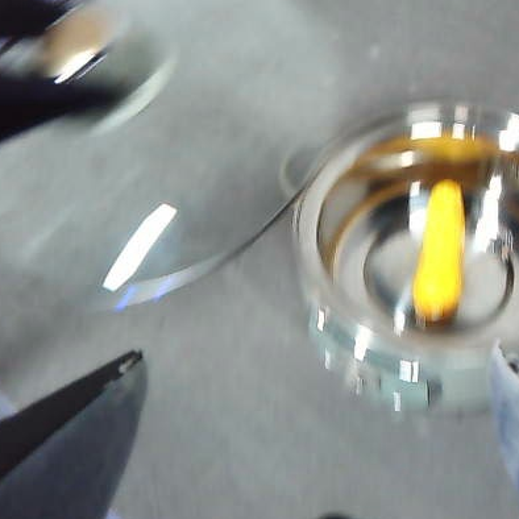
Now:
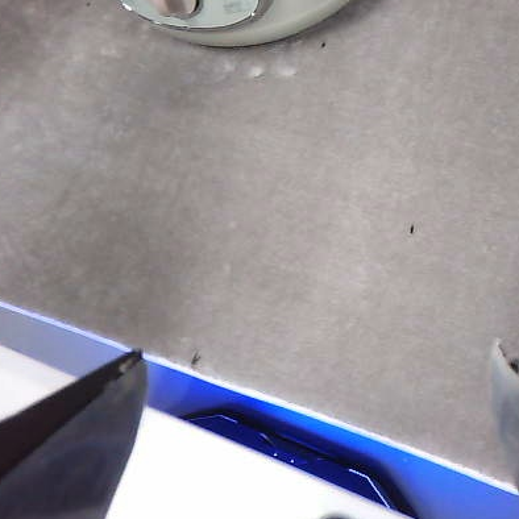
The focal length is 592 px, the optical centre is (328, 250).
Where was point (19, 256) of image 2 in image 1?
[156, 510]
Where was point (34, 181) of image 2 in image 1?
[189, 441]
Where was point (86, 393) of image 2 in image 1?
on the gripper
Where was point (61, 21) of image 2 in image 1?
[252, 295]
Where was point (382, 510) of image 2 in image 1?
out of view
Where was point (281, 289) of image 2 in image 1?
out of view
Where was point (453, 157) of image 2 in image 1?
out of view
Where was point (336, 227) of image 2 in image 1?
out of view
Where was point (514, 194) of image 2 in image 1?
out of view
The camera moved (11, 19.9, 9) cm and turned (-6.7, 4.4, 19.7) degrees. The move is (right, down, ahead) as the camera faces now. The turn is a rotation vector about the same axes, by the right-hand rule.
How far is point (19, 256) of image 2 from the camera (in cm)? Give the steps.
Same point in image 1: (156, 510)
Lens distortion: small
Without the rotation = (156, 510) rotated by (6.7, -4.4, -19.7) degrees = (200, 485)
Disparity in y = 485 − 256 = 229 px
Pixels from centre = 485 − 250 = 235 px
Depth = (focal length × move down − pixels from centre × move ahead) / disparity = (592 × 19.9 − 235 × 9) / 229 = (11780.8 − 2115) / 229 = 9665.8 / 229 = 42.2 cm
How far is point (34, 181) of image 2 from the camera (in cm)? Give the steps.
Same point in image 1: (189, 441)
Lens distortion: small
Without the rotation = (189, 441) rotated by (6.7, -4.4, -19.7) degrees = (207, 413)
Disparity in y = 413 − 181 = 232 px
Pixels from centre = 413 − 250 = 163 px
Depth = (focal length × move down − pixels from centre × move ahead) / disparity = (592 × 19.9 − 163 × 9) / 232 = (11780.8 − 1467) / 232 = 10313.8 / 232 = 44.5 cm
